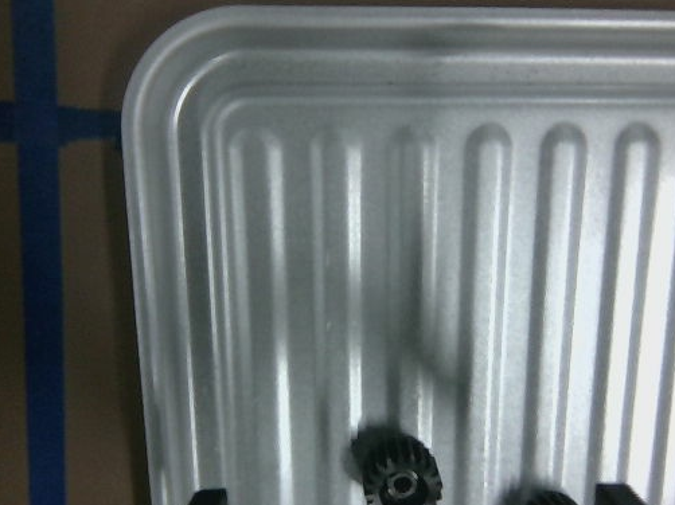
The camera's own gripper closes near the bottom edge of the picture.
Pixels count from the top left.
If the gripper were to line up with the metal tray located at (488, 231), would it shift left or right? right
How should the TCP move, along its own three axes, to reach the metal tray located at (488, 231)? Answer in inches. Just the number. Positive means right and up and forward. (0.9, 2.7, 0.8)
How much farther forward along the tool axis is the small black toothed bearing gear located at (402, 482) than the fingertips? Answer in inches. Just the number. 0.8
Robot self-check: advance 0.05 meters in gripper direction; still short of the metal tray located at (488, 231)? No
